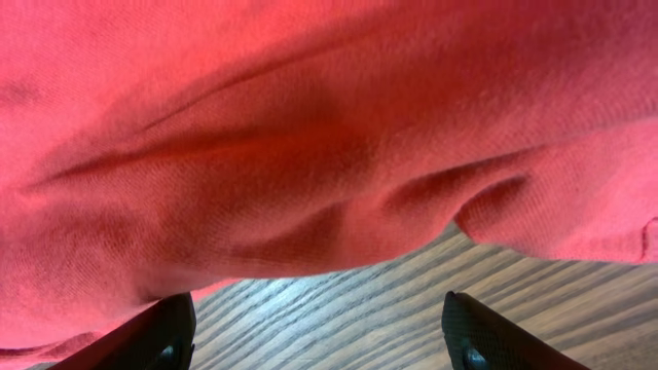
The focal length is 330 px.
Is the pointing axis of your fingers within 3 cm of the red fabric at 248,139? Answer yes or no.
no
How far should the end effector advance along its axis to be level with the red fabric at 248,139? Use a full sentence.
The approach-axis offset between the TCP and the red fabric at 248,139 is 20 mm.
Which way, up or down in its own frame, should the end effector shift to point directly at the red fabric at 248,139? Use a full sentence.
To aim directly at the red fabric at 248,139, the end effector must shift, in its own frame, up.
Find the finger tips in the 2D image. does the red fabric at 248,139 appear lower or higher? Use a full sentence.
The red fabric at 248,139 is higher in the 2D image.
